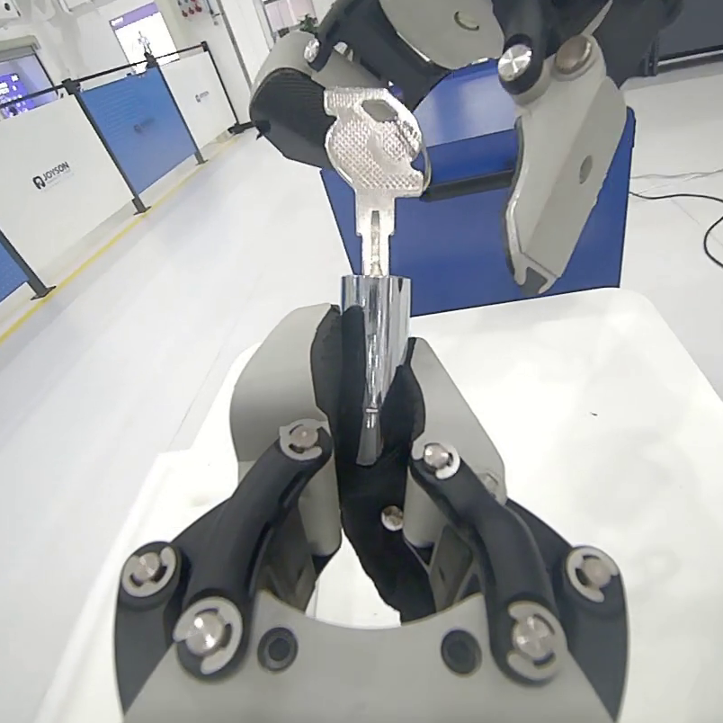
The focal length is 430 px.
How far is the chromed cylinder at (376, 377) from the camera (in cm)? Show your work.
Real span ≈ 4.7 cm
Edges: (376, 276), (376, 459)
Span in pixels = 459 − 276 = 183 px
Depth = focal length × real span ÷ span in pixels = 430 × 4.7 ÷ 183 = 11.0 cm
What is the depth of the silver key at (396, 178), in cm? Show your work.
Real span ≈ 2.1 cm
Edges: (348, 182), (425, 176)
Span in pixels = √((425 − 348)² + (182 − 176)²) = 77 px
Depth = focal length × real span ÷ span in pixels = 430 × 2.1 ÷ 77 = 11.7 cm
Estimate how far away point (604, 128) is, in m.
0.099
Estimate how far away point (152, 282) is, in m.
2.624
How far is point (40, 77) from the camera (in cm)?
467.7
